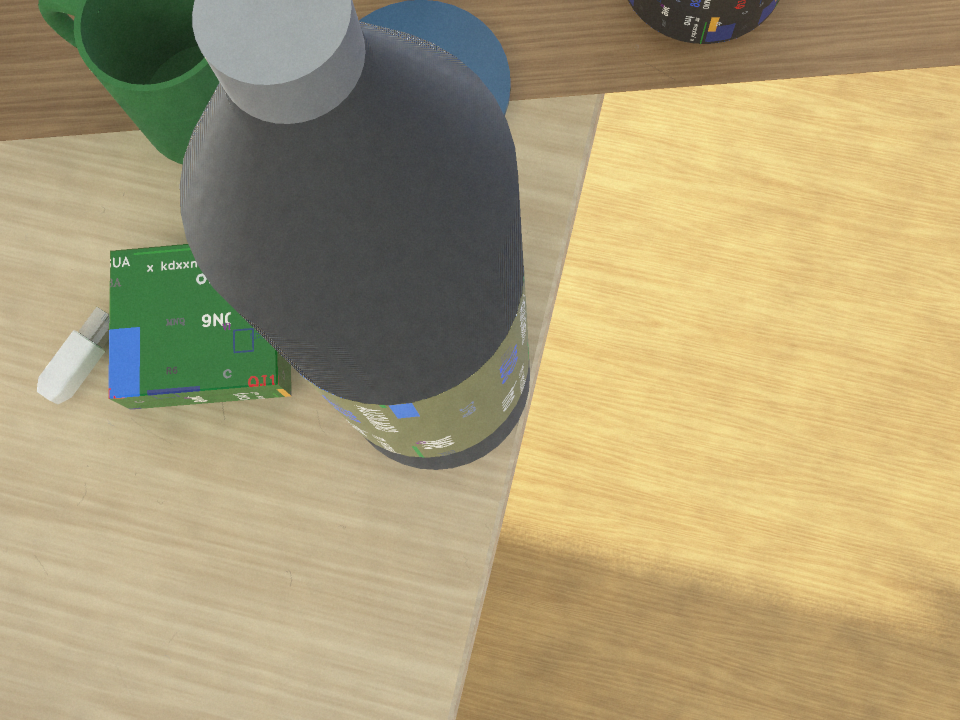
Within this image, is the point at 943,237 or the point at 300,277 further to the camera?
the point at 943,237

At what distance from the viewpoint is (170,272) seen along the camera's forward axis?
490 mm

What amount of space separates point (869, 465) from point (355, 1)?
99.9cm

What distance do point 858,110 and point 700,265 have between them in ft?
1.011

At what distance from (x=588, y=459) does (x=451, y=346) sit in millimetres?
1066

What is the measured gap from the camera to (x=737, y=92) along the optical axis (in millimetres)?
1449

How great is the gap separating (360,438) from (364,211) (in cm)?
27.2

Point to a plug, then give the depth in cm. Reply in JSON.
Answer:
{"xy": [75, 359], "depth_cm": 49.7}

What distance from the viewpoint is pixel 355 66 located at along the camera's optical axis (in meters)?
0.207

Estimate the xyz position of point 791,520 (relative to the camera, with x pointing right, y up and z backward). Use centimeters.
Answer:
(38.4, -19.8, -131.1)

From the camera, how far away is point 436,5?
21.28 inches

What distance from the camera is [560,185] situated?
1.701 ft

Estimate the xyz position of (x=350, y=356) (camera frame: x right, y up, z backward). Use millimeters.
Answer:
(-34, 1, -276)

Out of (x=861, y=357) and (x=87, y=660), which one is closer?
(x=87, y=660)

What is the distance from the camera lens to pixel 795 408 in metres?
1.343

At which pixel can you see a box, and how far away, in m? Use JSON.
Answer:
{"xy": [182, 337], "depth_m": 0.483}

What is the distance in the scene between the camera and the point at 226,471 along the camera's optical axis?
49.5 centimetres

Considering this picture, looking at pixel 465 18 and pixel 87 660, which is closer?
pixel 87 660

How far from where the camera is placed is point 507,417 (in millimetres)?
452
